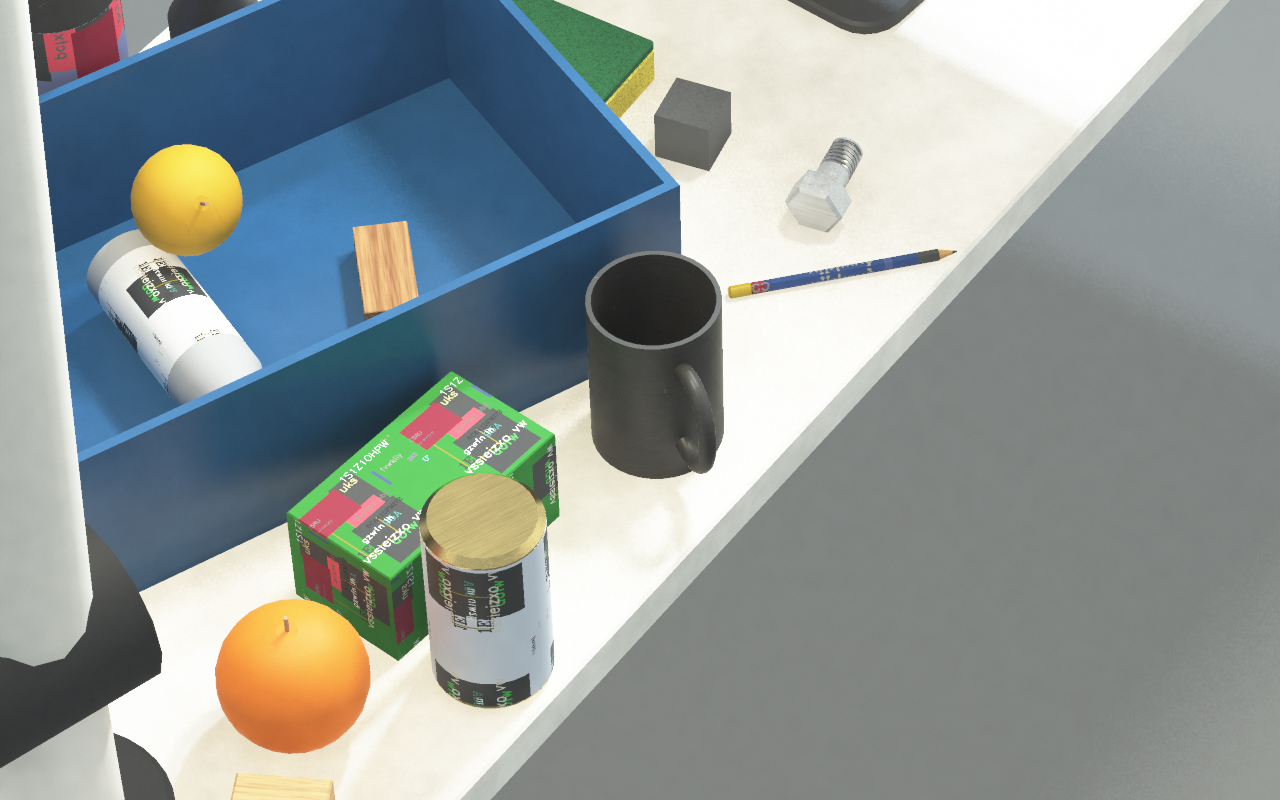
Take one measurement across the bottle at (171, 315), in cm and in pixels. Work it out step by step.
Real size: about 5.0 cm
Endpoints: (132, 346), (203, 291)
Apparent size = sqrt((203 - 132)^2 + (346 - 291)^2) = 90 px
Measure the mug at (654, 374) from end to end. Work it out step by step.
Real size: about 12.7 cm
Endpoints: (652, 251), (657, 478)
Apparent size = sqrt((657 - 652)^2 + (478 - 251)^2) = 227 px
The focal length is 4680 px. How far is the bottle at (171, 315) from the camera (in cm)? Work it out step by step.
Depth = focal length * real size / apparent size = 4680 * 5.0 / 90 = 260.0 cm
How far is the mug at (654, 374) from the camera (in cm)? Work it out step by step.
Depth = focal length * real size / apparent size = 4680 * 12.7 / 227 = 261.8 cm
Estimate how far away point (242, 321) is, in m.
2.683
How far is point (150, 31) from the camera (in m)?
4.028
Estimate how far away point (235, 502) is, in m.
2.547
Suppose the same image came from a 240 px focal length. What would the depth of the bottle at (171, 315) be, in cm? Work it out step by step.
Depth = focal length * real size / apparent size = 240 * 5.0 / 90 = 13.3 cm
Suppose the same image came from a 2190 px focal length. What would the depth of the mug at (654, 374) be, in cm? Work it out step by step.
Depth = focal length * real size / apparent size = 2190 * 12.7 / 227 = 122.5 cm
